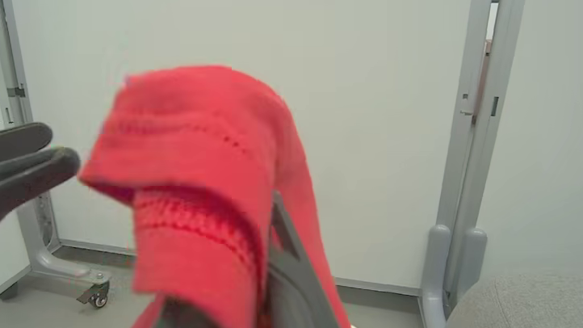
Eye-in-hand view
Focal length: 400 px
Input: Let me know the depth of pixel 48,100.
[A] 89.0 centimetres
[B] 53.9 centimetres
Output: [A]
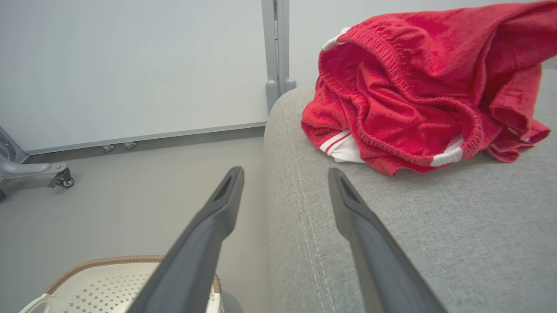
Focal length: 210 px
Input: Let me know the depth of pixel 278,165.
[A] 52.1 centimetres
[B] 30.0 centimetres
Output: [B]
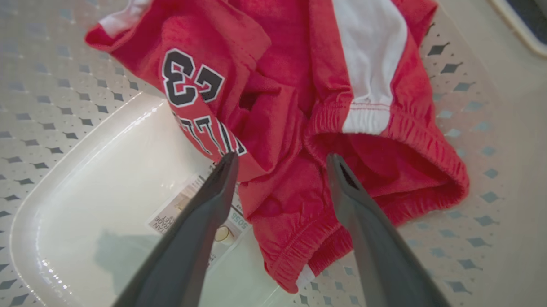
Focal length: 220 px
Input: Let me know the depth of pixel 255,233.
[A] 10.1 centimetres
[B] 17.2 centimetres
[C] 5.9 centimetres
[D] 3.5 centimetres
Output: [B]
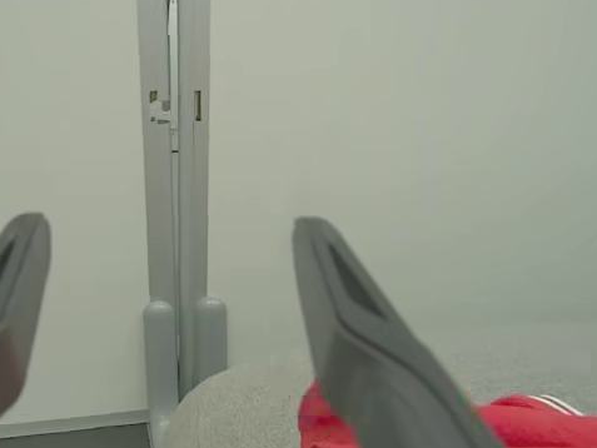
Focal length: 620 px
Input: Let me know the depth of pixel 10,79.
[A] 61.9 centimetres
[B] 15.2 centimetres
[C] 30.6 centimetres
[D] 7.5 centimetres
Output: [A]
